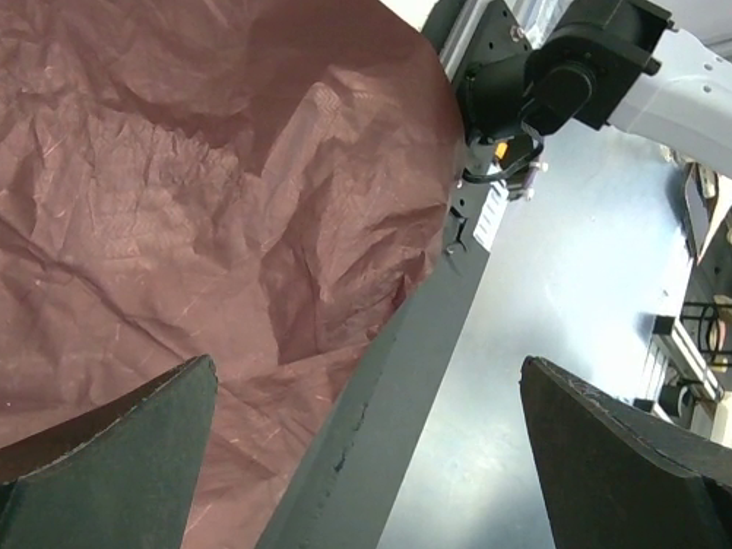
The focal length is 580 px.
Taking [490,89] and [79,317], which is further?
[490,89]

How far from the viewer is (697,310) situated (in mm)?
3091

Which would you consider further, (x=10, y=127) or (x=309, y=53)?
(x=309, y=53)

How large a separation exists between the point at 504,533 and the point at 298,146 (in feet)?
1.353

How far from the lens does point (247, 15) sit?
35.1cm

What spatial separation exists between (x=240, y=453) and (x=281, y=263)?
116 millimetres

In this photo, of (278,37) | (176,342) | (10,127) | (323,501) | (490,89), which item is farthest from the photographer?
(490,89)

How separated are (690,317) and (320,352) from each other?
3226 mm

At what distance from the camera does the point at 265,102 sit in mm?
349

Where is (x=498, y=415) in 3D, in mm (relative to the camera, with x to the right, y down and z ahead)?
(124, 131, 527)

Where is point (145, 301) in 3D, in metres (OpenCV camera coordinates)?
(-0.118, 0.015, 0.307)

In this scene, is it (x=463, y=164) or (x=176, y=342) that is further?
(x=463, y=164)

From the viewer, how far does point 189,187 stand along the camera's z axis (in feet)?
1.056

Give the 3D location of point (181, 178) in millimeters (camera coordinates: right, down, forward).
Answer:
(-101, -52, 319)

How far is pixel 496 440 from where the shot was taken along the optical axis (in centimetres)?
52.5

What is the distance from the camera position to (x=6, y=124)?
264mm

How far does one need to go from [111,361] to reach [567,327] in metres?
0.473

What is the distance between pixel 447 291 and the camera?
1.555 ft

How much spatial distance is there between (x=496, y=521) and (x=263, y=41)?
17.78 inches

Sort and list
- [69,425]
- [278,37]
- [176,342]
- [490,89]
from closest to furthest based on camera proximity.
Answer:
[69,425] → [176,342] → [278,37] → [490,89]

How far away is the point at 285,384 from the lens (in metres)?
0.355

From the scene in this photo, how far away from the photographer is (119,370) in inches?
11.73

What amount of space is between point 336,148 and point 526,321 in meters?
0.288
